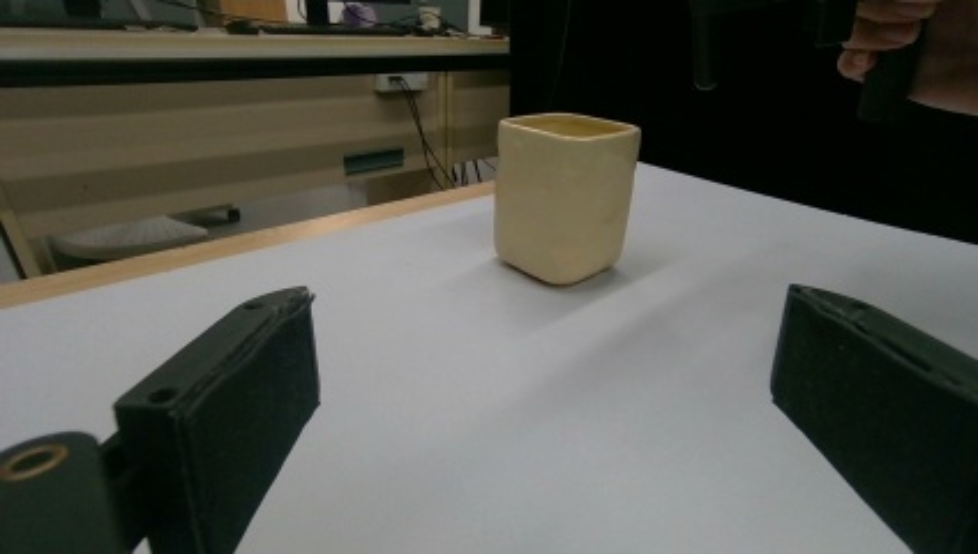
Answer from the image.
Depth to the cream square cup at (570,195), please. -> 0.331 m.
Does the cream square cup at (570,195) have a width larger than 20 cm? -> No.
